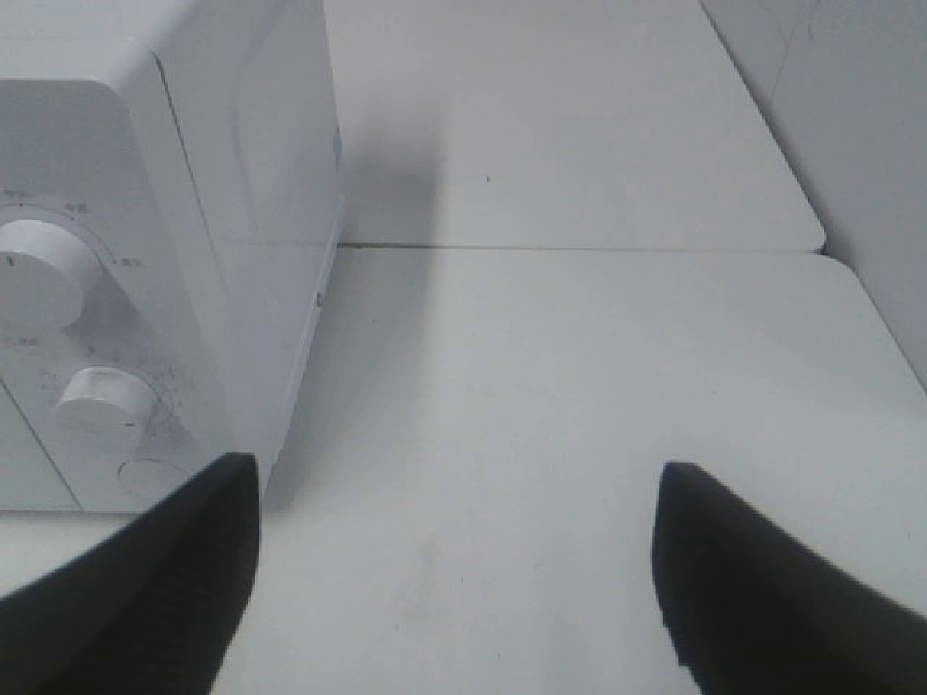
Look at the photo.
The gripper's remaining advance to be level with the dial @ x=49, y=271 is 13.9cm.
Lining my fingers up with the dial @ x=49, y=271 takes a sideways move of 13.8cm left.
